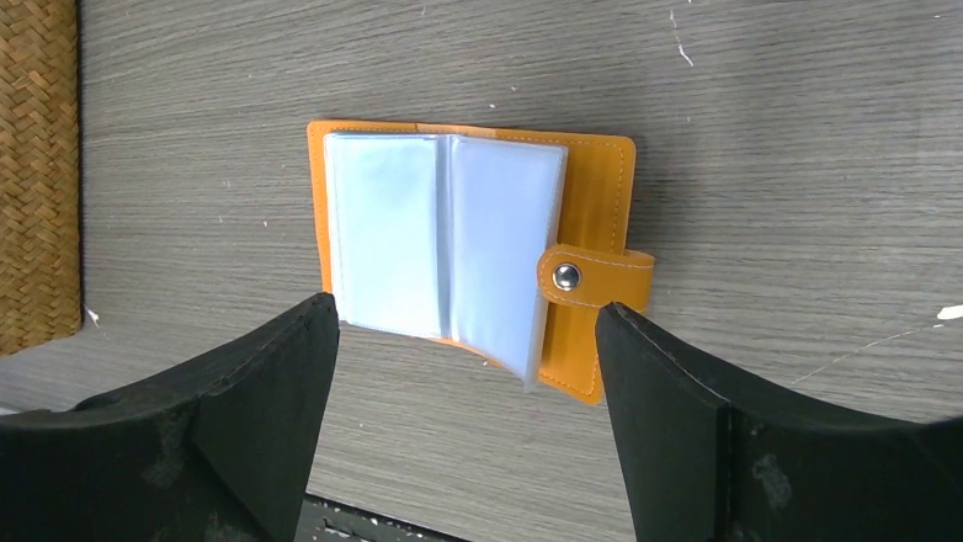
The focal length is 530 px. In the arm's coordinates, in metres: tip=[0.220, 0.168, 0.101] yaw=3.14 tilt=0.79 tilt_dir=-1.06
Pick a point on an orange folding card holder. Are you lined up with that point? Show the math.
Orange folding card holder: at (599, 175)
Spot straight below the gripper: (539, 264)
Error right in the picture ≈ 0.019 m
Error up in the picture ≈ 0.034 m
Picture right, in the arm's axes = (cos(yaw), sin(yaw)) = (cos(3.14), sin(3.14)) = (-1.000, 0.002)
Picture up, in the arm's axes = (-sin(yaw), cos(yaw)) = (-0.002, -1.000)
Move = error right · picture right + error up · picture up = 0.019 · (-1.000, 0.002) + 0.034 · (-0.002, -1.000) = (-0.019, -0.034) m
Target = tip + move = (0.220, 0.168) + (-0.019, -0.034) = (0.201, 0.134) m
Distance to move = √((-0.019)² + (-0.034)²) = 0.039 m
Lined up (within 0.02 m)? 0.039 ≥ 0.02, so no
